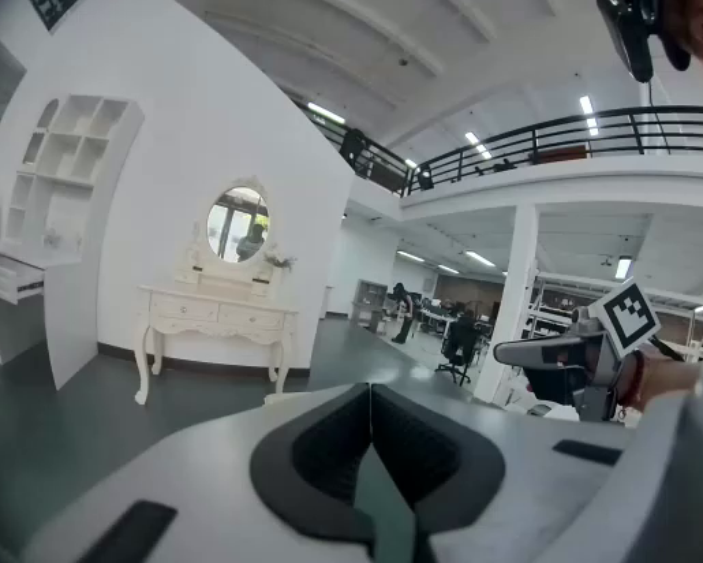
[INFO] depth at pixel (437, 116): 313.2 centimetres.
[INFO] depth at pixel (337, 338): 322.4 centimetres.
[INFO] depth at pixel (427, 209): 334.0 centimetres.
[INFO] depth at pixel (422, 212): 344.8 centimetres.
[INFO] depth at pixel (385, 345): 344.5 centimetres.
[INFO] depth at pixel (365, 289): 473.7 centimetres.
